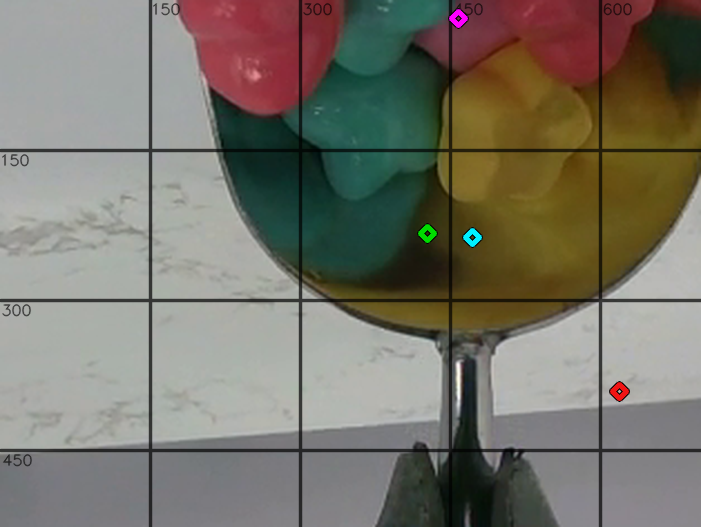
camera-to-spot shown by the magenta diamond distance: 107 millimeters
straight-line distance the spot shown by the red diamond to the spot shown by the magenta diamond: 465 millimeters
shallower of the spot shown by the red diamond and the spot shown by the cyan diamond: the spot shown by the cyan diamond
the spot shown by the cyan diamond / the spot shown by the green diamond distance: 6 millimeters
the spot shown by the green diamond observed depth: 121 millimeters
